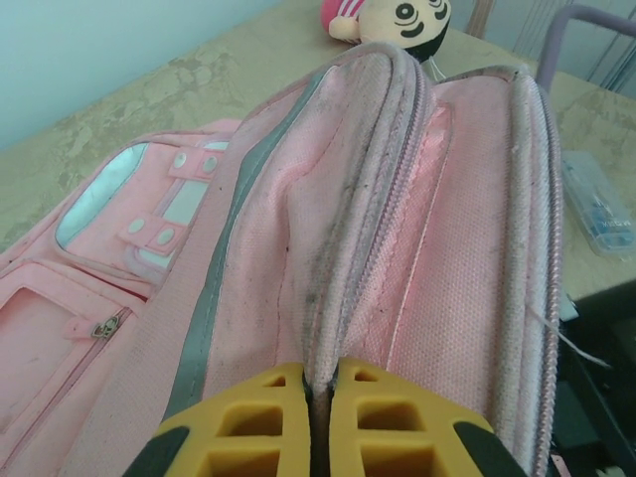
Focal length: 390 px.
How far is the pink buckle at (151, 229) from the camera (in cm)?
31.0
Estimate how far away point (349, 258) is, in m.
0.09
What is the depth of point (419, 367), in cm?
8.7
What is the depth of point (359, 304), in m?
0.09
